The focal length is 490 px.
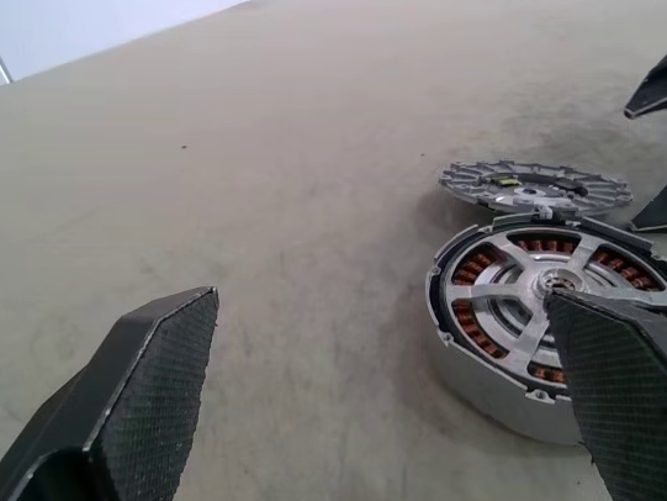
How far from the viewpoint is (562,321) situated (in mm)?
97

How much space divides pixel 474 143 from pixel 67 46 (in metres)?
0.565

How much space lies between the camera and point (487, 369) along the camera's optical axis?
0.145 metres

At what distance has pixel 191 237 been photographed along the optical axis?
25.8 centimetres

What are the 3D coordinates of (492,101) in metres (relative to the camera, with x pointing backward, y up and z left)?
(-0.351, 0.108, -0.115)

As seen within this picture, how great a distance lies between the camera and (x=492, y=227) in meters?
0.196

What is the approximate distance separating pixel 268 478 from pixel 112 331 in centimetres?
9.5

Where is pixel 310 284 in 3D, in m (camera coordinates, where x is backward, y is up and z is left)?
(-0.216, -0.015, 0.010)

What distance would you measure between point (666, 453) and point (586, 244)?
0.132m

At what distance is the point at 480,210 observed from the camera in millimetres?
245

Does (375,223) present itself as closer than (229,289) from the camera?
No

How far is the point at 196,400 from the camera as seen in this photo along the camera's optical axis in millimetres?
92

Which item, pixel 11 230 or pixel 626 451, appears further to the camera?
pixel 11 230

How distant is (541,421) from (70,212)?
28.0 centimetres

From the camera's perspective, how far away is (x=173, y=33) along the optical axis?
25.80 inches

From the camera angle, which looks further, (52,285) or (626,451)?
(52,285)

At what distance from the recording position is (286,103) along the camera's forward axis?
39.6 cm

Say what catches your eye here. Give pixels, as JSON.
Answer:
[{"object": "spoked rotor", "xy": [560, 289]}]
